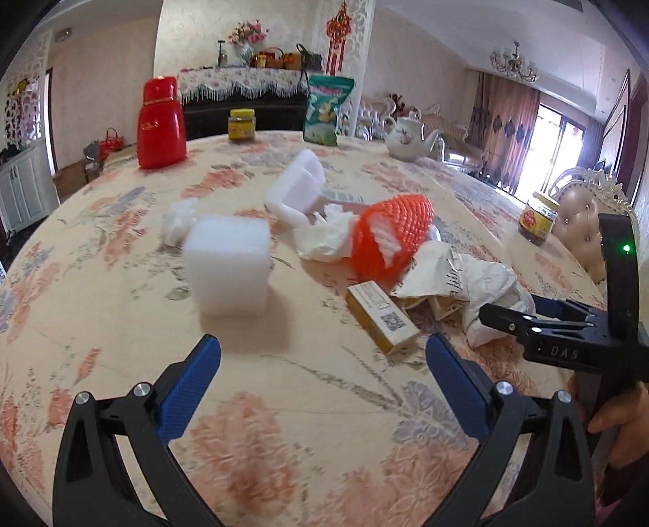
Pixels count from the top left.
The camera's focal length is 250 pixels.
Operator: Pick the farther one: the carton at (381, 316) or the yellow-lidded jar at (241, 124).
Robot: The yellow-lidded jar is farther.
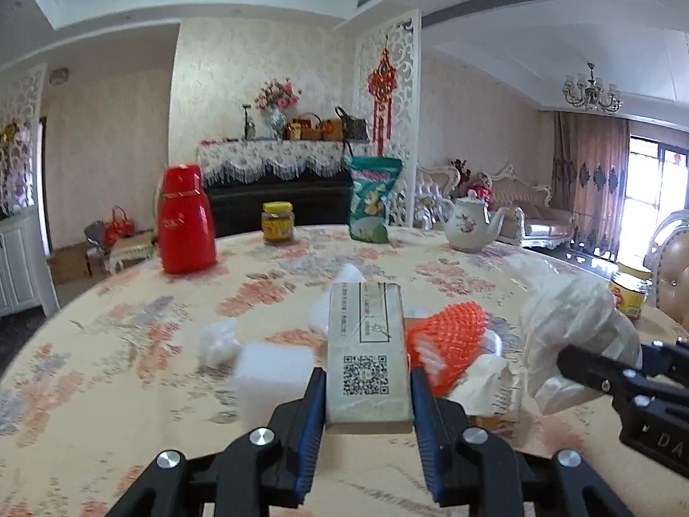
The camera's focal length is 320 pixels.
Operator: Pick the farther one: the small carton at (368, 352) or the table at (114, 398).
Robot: The table is farther.
